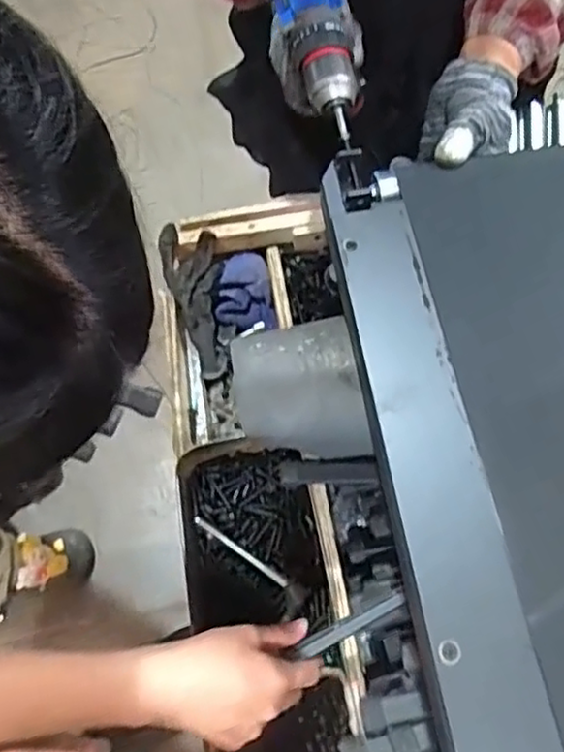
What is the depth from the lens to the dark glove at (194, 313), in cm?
80.7
